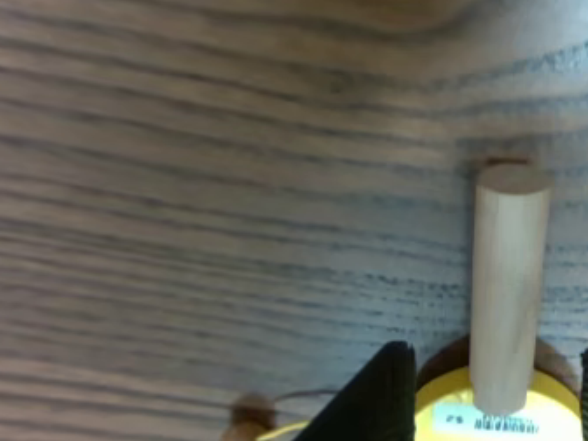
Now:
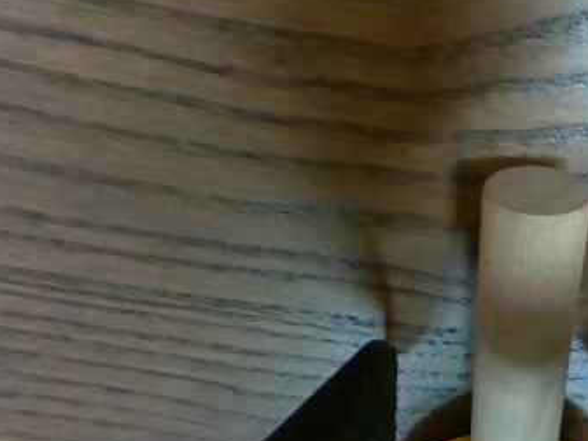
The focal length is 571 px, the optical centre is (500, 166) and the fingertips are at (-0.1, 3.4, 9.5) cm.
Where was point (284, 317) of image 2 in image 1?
[331, 277]
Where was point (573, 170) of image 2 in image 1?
[541, 167]
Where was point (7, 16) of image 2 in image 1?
[150, 63]
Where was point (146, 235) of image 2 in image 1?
[233, 216]
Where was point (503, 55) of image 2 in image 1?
[489, 86]
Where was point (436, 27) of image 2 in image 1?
[443, 67]
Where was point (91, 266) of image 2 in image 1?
[193, 240]
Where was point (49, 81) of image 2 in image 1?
[173, 106]
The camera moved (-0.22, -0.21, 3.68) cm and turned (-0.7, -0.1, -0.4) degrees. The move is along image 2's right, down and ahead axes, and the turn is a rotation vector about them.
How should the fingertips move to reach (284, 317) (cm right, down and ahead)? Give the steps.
In image 1: (331, 277)
Lens distortion: small
With the camera's turn undone = (331, 277) rotated by (0.7, 0.1, 0.4) degrees = (332, 269)
Parallax in x = 332 - 284 = 48 px
Pixels from centre = 332 - 500 = -168 px
Depth = (focal length * move right - pixels from centre * move ahead) / parallax = (571 * (-0.22) - (-168) * 3.68) / 48 = (-125.62 - (-618.24)) / 48 = 492.62 / 48 = 10.3 cm
Right of the camera = (x - centre x) * depth / focal length = (284 - 500) * 10.3 / 571 = -3.9 cm
Down from the camera = (y - centre y) * depth / focal length = (317 - 166) * 10.3 / 571 = 2.7 cm
Offset = (right, down, depth) - fingertips = (-3.9, 2.7, 10.3) - (-0.1, 3.4, 9.5) = (-3.8, -0.7, 0.8) cm
If I closed now, would that point be between the fingertips? maybe
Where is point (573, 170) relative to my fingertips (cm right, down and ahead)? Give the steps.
In image 1: (541, 167)
Lens distortion: small
With the camera's turn undone = (541, 167) rotated by (0.7, 0.1, 0.4) degrees = (542, 160)
Parallax in x = 542 - 573 = -31 px
Pixels from centre = 542 - 500 = 42 px
Depth = (focal length * move right - pixels from centre * move ahead) / parallax = (571 * (-0.22) - 42 * 3.68) / (-31) = (-125.62 - 154.56) / (-31) = -280.18 / (-31) = 9.0 cm
Right of the camera = (x - centre x) * depth / focal length = (573 - 500) * 9.0 / 571 = 1.2 cm
Down from the camera = (y - centre y) * depth / focal length = (170 - 166) * 9.0 / 571 = 0.1 cm
Offset = (right, down, depth) - fingertips = (1.2, 0.1, 9.0) - (-0.1, 3.4, 9.5) = (1.3, -3.3, -0.5) cm
If I closed now, would that point be between the fingertips? no
